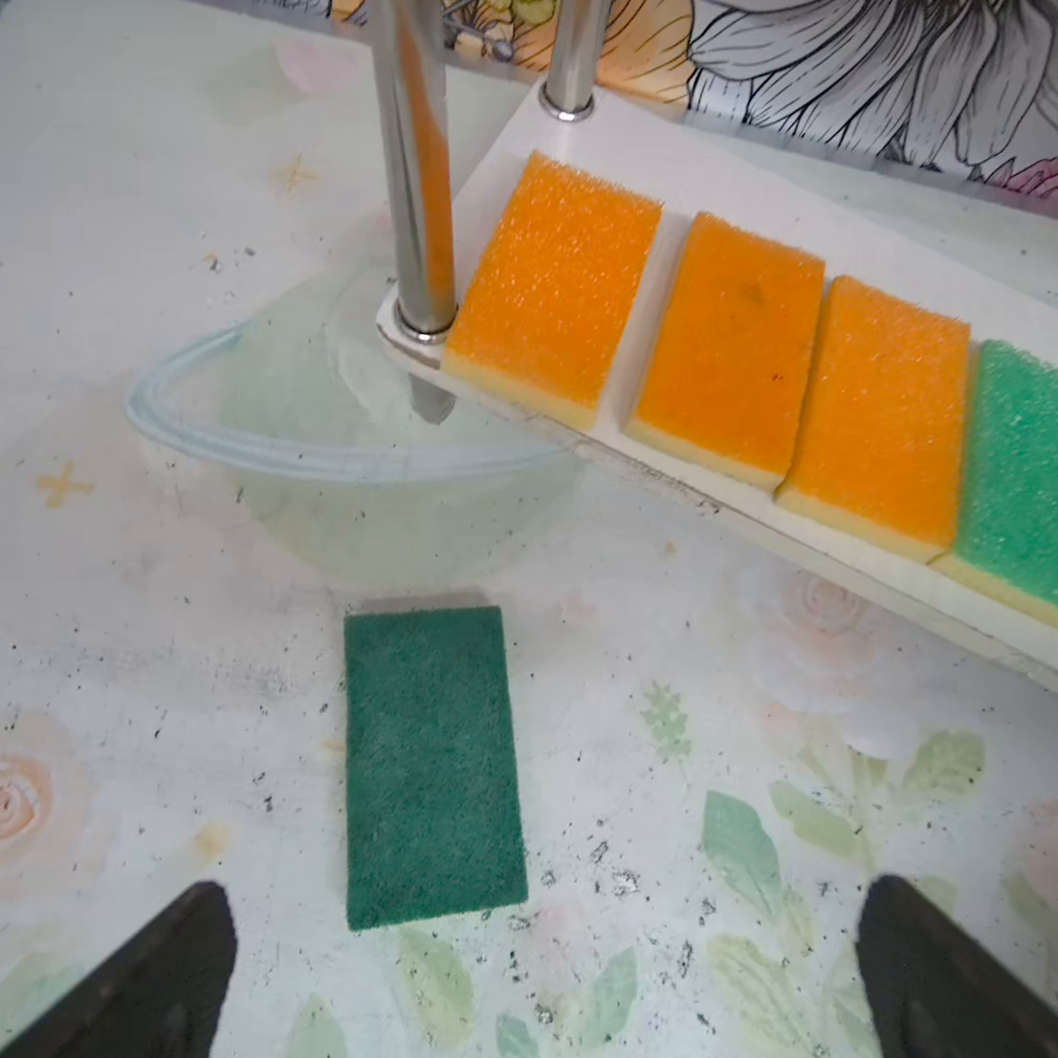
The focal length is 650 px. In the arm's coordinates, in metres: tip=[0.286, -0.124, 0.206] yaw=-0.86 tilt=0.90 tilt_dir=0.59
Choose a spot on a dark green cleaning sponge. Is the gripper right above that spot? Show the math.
Dark green cleaning sponge: pixel (430, 747)
Where the gripper would land: (476, 887)
Gap right in the picture ≈ -0.021 m
Gap up in the picture ≈ 0.050 m
Picture right, in the arm's axes = (cos(yaw), sin(yaw)) = (cos(-0.86), sin(-0.86)) = (0.652, -0.758)
Picture up, in the arm's axes = (-sin(yaw), cos(yaw)) = (0.758, 0.652)
Move = gap right * picture right + gap up * picture up = -0.021 * (0.652, -0.758) + 0.050 * (0.758, 0.652) = (0.024, 0.049) m
Target = tip + move = (0.286, -0.124) + (0.024, 0.049) = (0.310, -0.075) m
Distance to move = sqrt(0.024^2 + 0.049^2) = 0.055 m
Lined up (within 0.02 m)? 0.055 >= 0.02, so no
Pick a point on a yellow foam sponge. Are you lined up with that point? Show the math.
Yellow foam sponge: pixel (551, 293)
Where the gripper would land: (476, 887)
Gap right in the picture ≈ 0.020 m
Gap up in the picture ≈ 0.218 m
Picture right, in the arm's axes = (cos(yaw), sin(yaw)) = (cos(-0.86), sin(-0.86)) = (0.652, -0.758)
Picture up, in the arm's axes = (-sin(yaw), cos(yaw)) = (0.758, 0.652)
Move = gap right * picture right + gap up * picture up = 0.020 * (0.652, -0.758) + 0.218 * (0.758, 0.652) = (0.178, 0.127) m
Target = tip + move = (0.286, -0.124) + (0.178, 0.127) = (0.464, 0.003) m
Distance to move = sqrt(0.178^2 + 0.127^2) = 0.219 m
Lined up (within 0.02 m)? 0.219 >= 0.02, so no
